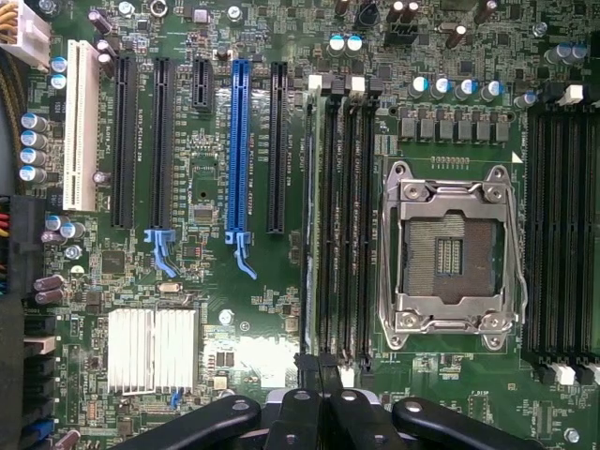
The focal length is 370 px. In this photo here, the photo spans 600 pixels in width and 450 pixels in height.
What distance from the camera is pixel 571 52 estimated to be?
0.204 m

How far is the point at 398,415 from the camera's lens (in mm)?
90

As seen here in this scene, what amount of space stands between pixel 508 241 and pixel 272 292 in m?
0.136

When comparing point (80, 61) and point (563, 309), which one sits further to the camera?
point (563, 309)

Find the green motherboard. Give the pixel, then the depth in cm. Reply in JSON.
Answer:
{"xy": [233, 319], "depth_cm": 20.3}

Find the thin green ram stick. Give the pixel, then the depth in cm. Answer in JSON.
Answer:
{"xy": [308, 216], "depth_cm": 20.4}

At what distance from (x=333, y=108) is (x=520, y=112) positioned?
10.9 cm

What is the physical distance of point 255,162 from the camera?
0.669 ft

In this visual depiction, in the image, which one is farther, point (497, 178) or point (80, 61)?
point (497, 178)

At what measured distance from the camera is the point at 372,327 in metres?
0.205

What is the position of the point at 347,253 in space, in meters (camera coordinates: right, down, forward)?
(0.026, 0.013, 0.204)

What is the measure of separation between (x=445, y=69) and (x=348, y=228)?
0.348 ft

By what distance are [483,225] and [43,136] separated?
0.246 meters

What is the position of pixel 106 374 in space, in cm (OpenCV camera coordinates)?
(-10.6, 8.0, 20.1)

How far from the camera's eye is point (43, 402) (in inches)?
7.63

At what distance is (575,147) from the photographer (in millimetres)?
208

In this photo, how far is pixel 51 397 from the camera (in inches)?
7.82

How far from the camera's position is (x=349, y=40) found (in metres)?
0.197
